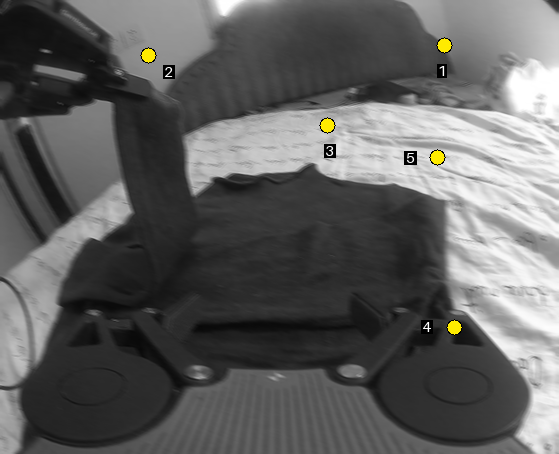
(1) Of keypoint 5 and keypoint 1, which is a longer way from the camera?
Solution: It would be keypoint 1.
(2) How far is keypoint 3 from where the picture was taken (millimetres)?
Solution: Estimated at 515 mm.
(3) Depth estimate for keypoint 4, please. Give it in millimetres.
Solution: Close to 72 mm.
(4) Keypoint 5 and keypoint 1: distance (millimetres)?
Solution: The distance is about 2043 mm.
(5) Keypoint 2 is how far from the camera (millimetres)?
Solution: Estimated at 809 mm.
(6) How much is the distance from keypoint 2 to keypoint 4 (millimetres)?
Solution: Around 1231 mm, point to point.
